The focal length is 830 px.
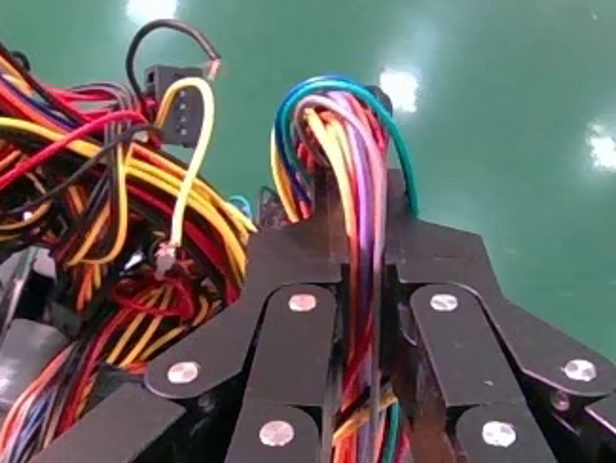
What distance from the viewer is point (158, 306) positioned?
0.23 m

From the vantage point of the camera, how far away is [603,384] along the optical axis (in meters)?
0.10

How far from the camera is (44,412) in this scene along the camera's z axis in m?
0.21

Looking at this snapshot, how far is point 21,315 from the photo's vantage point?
25.0 cm

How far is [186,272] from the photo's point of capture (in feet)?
0.75

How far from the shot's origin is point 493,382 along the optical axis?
0.10 meters

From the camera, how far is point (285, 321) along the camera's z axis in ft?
0.37

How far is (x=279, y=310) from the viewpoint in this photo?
0.376 ft
